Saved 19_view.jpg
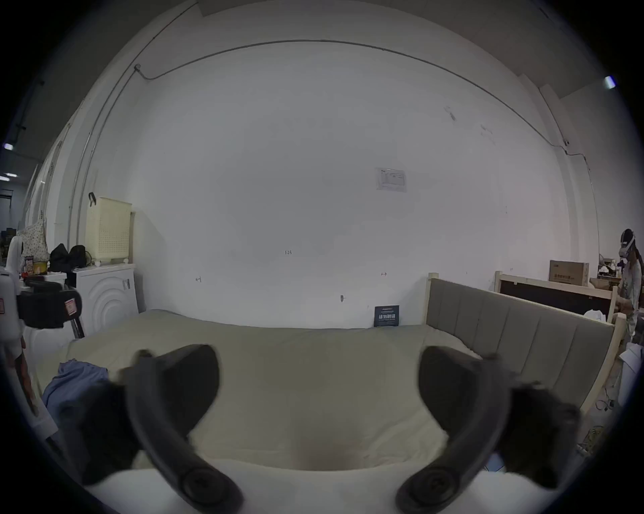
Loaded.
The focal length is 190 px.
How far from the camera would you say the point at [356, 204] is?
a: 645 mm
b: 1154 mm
b
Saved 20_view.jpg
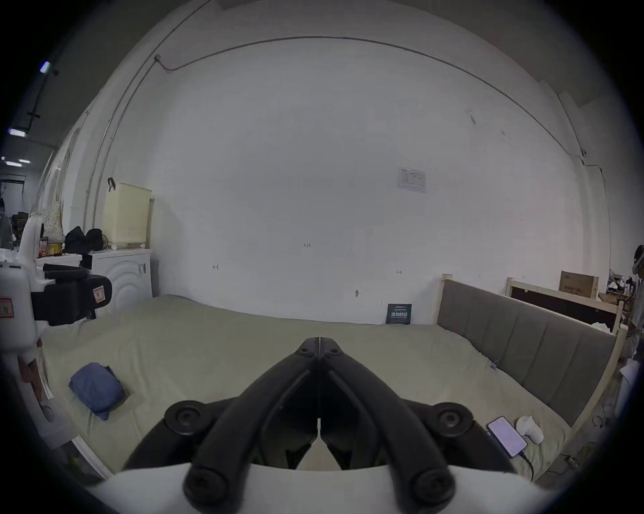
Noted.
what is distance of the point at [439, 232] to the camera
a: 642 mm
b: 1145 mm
b
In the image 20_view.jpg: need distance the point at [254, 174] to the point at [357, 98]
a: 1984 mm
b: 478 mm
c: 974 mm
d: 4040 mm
c
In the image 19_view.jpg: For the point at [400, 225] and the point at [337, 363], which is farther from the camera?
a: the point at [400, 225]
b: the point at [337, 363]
a
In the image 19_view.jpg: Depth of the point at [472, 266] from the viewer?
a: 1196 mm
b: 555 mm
a
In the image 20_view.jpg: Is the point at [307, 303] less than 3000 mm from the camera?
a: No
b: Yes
b
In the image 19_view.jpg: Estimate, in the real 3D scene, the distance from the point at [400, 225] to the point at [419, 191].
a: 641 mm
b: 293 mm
b
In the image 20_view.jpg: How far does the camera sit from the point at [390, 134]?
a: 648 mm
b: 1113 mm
b
